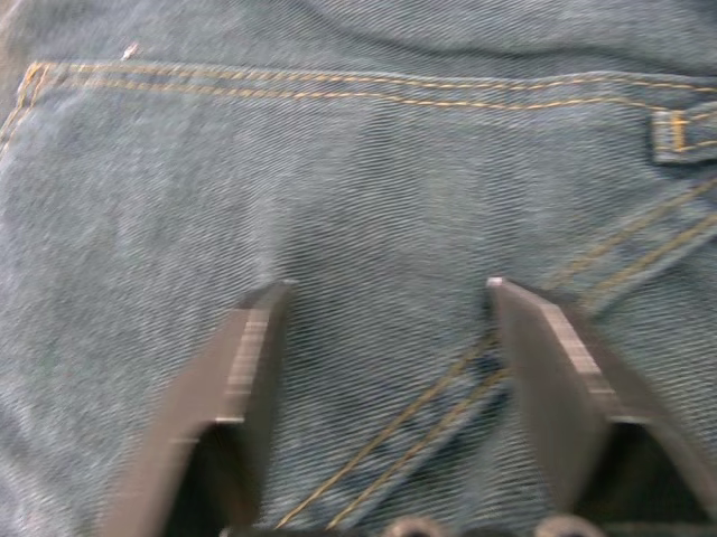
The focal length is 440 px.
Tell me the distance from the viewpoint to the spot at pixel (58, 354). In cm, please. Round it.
11
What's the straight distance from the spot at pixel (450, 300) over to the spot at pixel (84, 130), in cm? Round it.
12
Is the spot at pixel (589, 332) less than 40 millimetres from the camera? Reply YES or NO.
NO
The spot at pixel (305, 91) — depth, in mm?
131
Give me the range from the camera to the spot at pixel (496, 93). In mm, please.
120
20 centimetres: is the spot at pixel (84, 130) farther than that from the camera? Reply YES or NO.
NO
